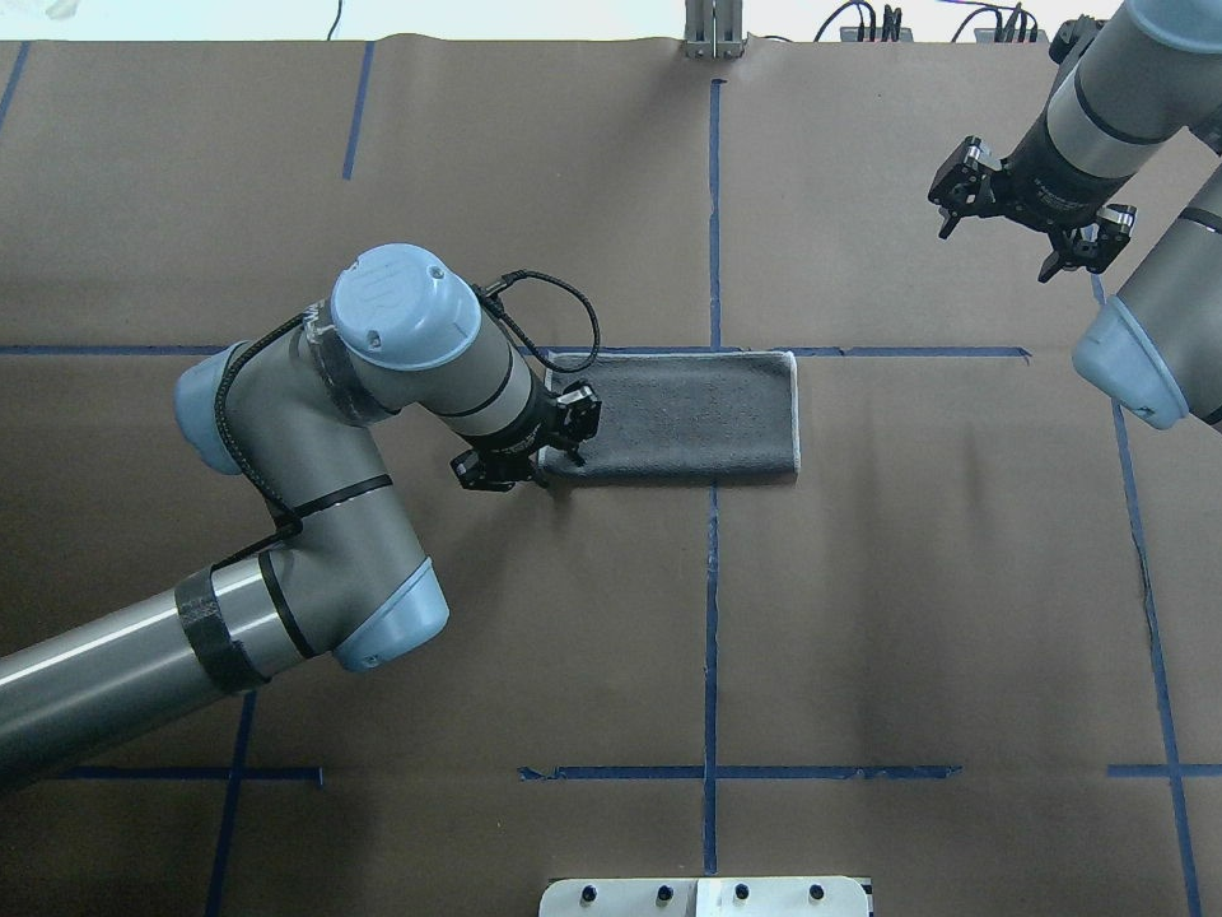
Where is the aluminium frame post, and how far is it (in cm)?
(714, 28), 99.1 cm
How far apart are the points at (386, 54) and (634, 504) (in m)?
0.62
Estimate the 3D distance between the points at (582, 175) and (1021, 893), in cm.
81.4
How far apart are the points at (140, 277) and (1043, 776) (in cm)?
100.7
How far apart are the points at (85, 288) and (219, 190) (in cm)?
16.7
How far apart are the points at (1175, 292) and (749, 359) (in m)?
0.45
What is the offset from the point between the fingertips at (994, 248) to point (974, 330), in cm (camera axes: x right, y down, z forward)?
2.2, 4.8, 14.5
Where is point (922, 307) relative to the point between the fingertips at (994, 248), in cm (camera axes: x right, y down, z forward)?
-2.7, 2.2, 16.3
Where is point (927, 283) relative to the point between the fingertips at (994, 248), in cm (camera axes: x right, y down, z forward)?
-2.0, -0.4, 17.1
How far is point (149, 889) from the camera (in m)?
0.71
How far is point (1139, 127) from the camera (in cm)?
52.9
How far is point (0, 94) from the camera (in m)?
1.00
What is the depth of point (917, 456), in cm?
85.7
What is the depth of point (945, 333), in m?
0.90
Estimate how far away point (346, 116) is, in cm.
99.2
